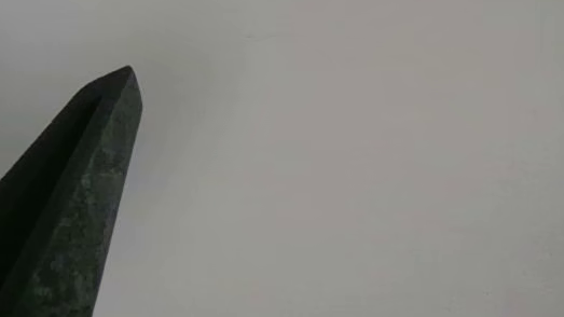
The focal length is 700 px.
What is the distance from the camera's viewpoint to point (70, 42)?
290mm

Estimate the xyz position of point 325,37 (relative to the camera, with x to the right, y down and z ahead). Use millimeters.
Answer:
(19, -52, 293)

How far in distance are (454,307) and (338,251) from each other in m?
0.05

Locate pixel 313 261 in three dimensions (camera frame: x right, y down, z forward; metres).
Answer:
(0.014, 0.042, 0.286)

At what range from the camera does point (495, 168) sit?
291 mm

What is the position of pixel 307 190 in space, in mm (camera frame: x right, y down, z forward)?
(12, 13, 288)

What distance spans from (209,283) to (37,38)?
12.1 centimetres

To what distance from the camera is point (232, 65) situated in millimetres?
291

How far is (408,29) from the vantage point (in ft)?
0.97

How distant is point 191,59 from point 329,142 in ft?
0.22

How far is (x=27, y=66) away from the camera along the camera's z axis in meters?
0.29

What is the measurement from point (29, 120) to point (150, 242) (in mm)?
69

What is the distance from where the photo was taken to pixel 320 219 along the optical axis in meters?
0.29

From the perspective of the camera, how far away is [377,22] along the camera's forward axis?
295mm

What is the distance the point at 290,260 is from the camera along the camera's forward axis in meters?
0.28

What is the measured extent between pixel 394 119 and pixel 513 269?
0.265 feet

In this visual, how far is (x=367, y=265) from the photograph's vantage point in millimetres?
286
